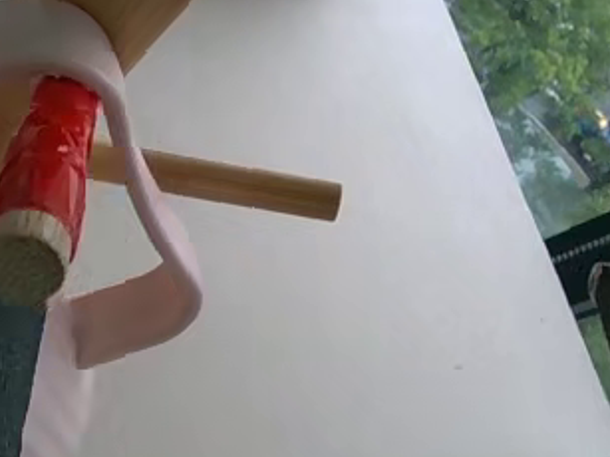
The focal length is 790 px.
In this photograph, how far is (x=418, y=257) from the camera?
1.442ft

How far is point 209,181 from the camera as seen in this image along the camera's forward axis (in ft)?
0.547

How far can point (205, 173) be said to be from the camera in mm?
167

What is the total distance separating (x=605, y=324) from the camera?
107 mm

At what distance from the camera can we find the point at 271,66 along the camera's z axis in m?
0.423

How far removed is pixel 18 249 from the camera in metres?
0.071

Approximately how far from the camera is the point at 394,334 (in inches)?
15.52

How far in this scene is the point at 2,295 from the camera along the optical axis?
0.252 feet

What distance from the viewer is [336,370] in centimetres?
35.3
